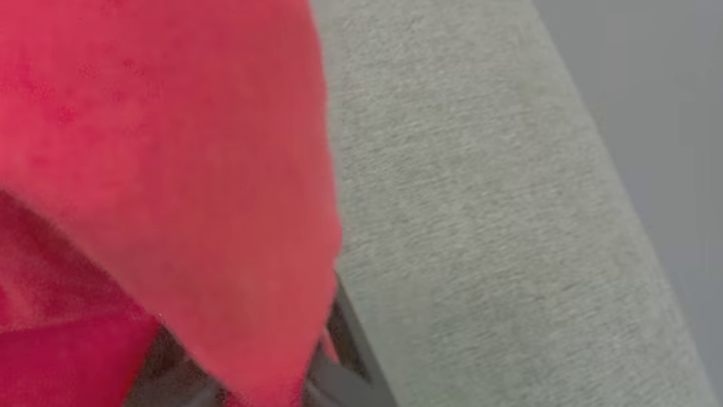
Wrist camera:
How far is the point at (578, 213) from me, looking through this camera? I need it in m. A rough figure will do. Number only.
0.20
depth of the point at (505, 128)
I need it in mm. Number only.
204
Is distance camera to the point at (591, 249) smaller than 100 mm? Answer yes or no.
no
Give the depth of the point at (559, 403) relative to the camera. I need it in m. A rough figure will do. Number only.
0.18
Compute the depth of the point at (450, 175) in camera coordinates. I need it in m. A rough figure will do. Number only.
0.20
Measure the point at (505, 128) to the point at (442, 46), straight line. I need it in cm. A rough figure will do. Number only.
3
